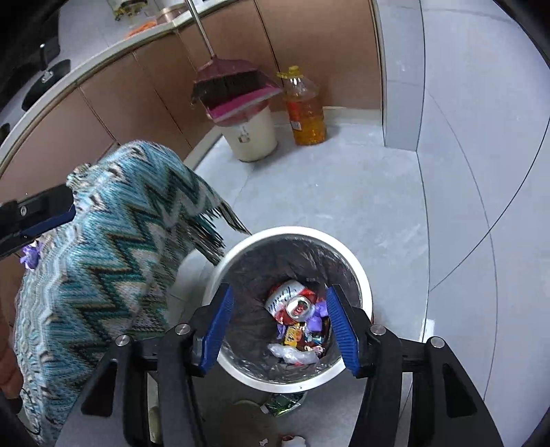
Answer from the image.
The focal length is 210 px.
<question>Order point [365, 180] and the green wrapper at [285, 402] by distance to the camera: which is closest?</question>
<answer>green wrapper at [285, 402]</answer>
<question>Quick check: how far is the white-rimmed bin at [358, 268] from the teal zigzag cloth at [113, 254]? (in m) Number only.</question>
<answer>0.297</answer>
<question>Depth estimate for point [252, 382], please. (in m) Number only.</question>
<answer>0.224</answer>
<question>Can you estimate how far point [300, 150] is from the green wrapper at [285, 402]? (in m) Number only.</question>
<answer>0.903</answer>
<question>How far into the scene is the teal zigzag cloth at [113, 254], counting from the camera? (in m) Number only.</question>
<answer>0.171</answer>
<question>Can you estimate how far point [252, 382] is from point [365, 180]? (in m) Number only.</question>
<answer>0.694</answer>
<question>what's the gap in depth from point [322, 270] to point [368, 136]
(in m) Number only.</question>
<answer>0.451</answer>
